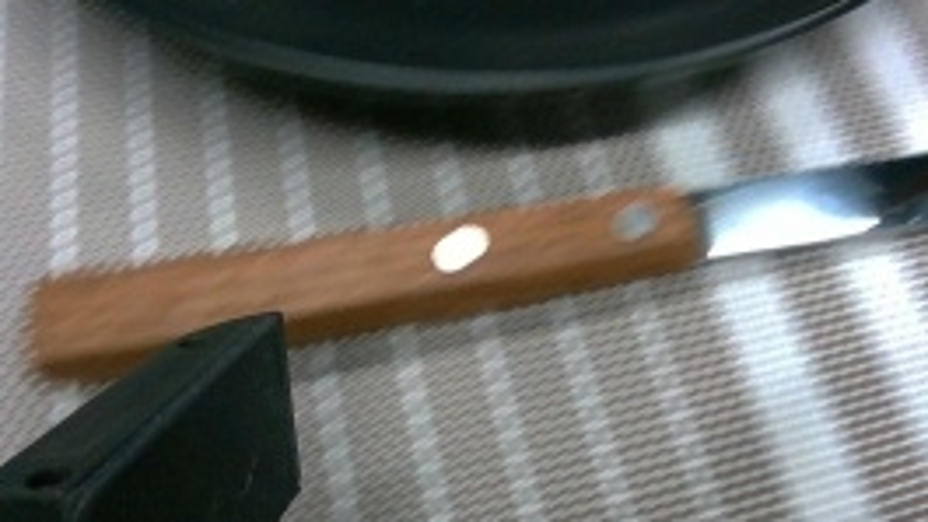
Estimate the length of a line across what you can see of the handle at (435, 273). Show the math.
Physical size ≈ 9.8 cm
Opposite edges: (34, 334), (699, 234)
Size in pixels = √((699 − 34)² + (334 − 234)²) = 672 px
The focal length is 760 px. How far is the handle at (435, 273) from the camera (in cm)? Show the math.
Depth = focal length × physical size ÷ size in pixels = 760 × 9.8 ÷ 672 = 11.1 cm
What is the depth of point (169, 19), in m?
0.115
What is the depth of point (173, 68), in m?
0.139
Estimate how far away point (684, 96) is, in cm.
14.2
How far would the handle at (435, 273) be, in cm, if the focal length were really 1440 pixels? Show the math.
Depth = focal length × physical size ÷ size in pixels = 1440 × 9.8 ÷ 672 = 21.0 cm
